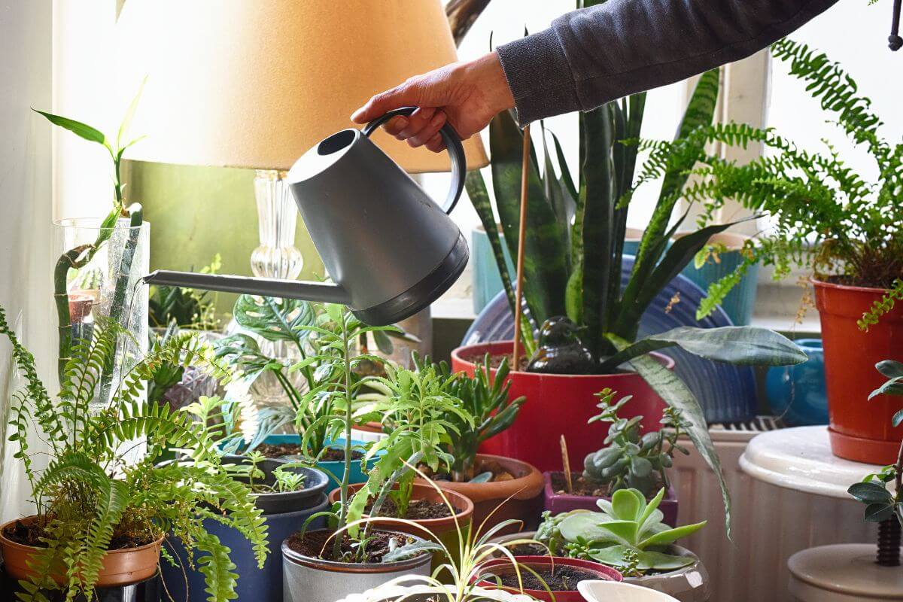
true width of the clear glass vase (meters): 0.1
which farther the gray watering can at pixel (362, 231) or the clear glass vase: clear glass vase
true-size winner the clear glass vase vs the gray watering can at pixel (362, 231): gray watering can
